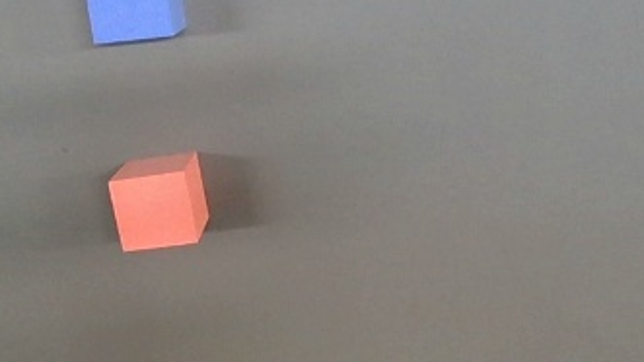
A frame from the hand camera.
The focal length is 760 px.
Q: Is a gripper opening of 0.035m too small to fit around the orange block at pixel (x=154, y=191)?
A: Yep.
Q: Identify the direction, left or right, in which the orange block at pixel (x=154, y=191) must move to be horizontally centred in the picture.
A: right
